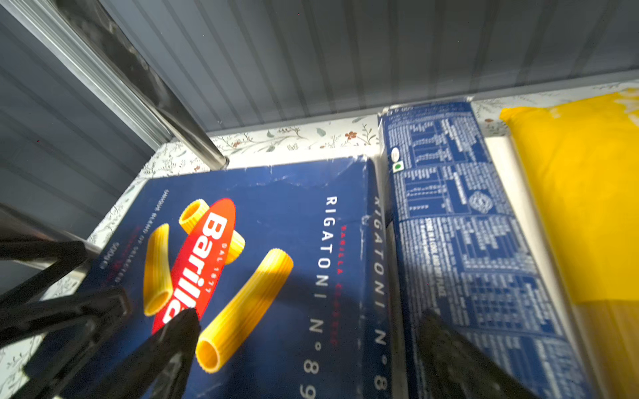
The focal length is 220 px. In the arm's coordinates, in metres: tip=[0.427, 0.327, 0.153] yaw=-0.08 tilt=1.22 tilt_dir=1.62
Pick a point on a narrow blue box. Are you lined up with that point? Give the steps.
Narrow blue box: at (449, 206)
Going straight down, the gripper lands at: (311, 323)
Offset right in the picture: about 0.082 m
Offset up in the picture: about 0.065 m
Picture right, in the arm's axes = (cos(yaw), sin(yaw)) = (cos(-0.08), sin(-0.08)) = (0.997, -0.080)
Picture up, in the arm's axes = (-sin(yaw), cos(yaw)) = (0.080, 0.997)
Move = offset right * picture right + offset up * picture up = 0.082 * (0.997, -0.080) + 0.065 * (0.080, 0.997) = (0.087, 0.058) m
Goal = tip + move = (0.427, 0.327) + (0.087, 0.058) = (0.514, 0.385) m
Length of the move = sqrt(0.087^2 + 0.058^2) = 0.105 m
Lined up (within 0.02 m)? 0.105 >= 0.02, so no
